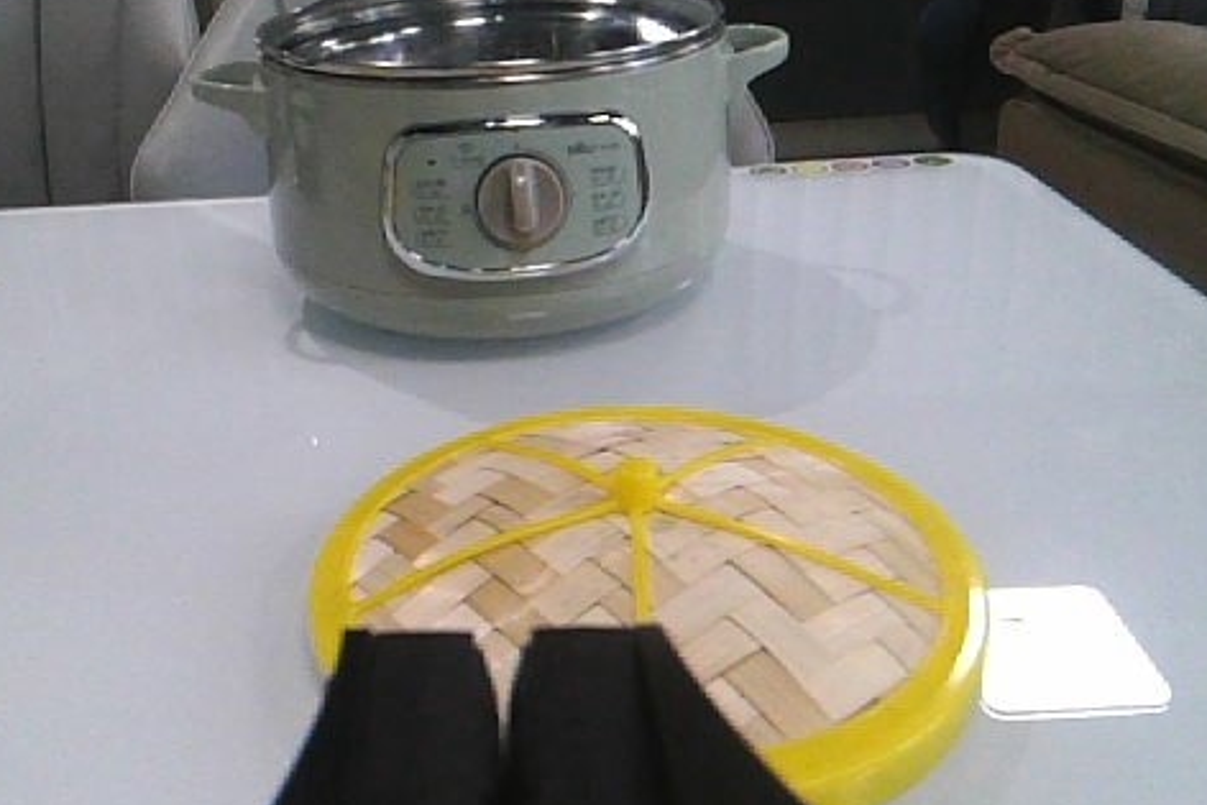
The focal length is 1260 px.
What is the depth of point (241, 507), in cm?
50.1
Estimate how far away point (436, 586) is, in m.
0.40
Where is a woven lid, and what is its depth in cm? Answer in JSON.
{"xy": [809, 583], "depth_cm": 38.3}
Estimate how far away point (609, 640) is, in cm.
11.2
